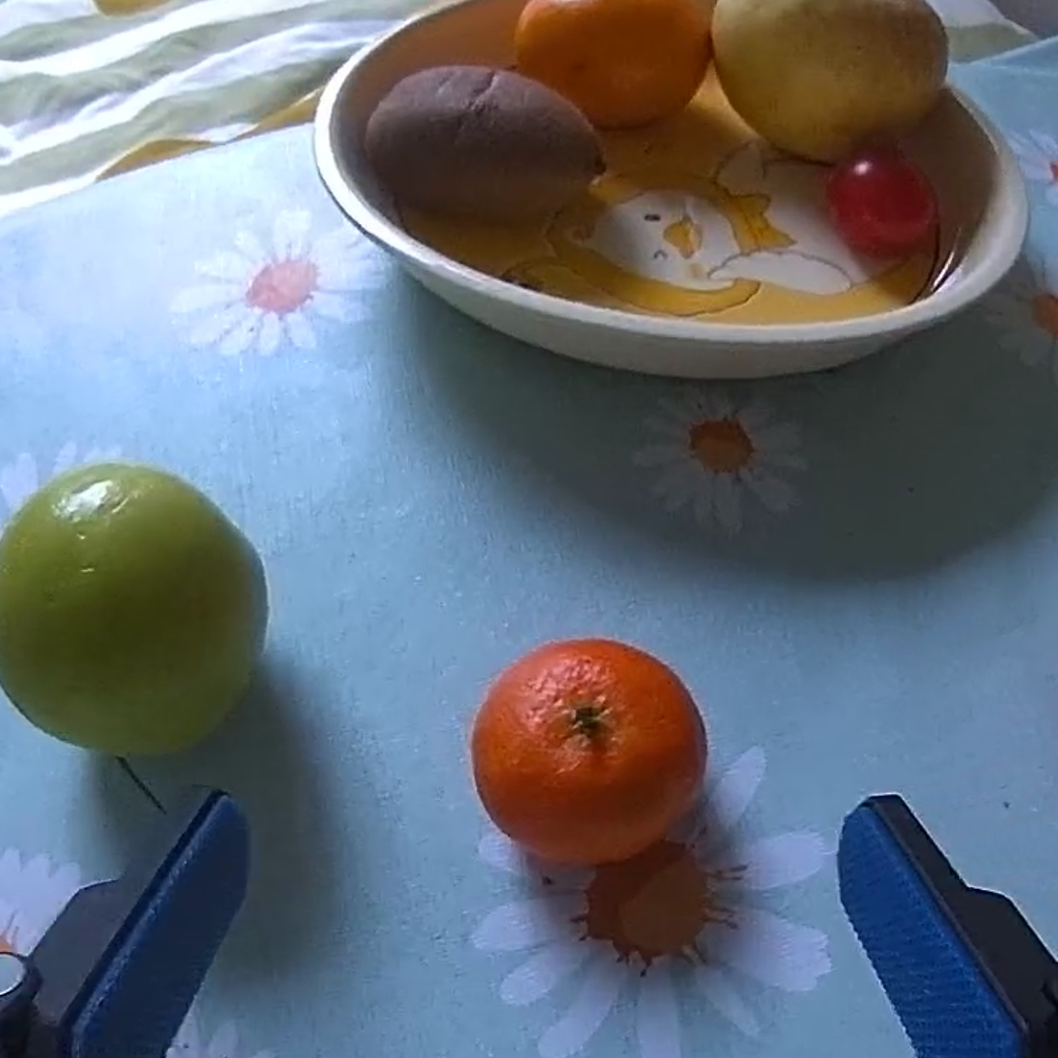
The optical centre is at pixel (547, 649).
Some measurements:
Operator: Suppose the camera sits at the origin with axes x right, y down, z forward. Where, in millimetres, is the tangerine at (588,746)?
Robot: (6, 27, 129)
Operator: Compute the position of the yellow apple relative to the camera in millimetres. Axis convention: x right, y down, z forward.
Robot: (75, -135, 194)
Operator: Where in 3D space is the kiwi, relative to the camera? Use the camera axes x right, y down, z forward and give the answer in millimetres.
Robot: (-23, -105, 196)
